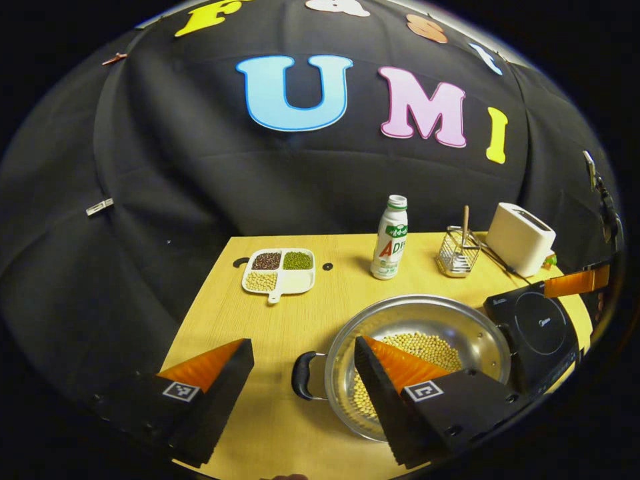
Width-wise, the small divided dish at <297, 281> comes in at 16cm.
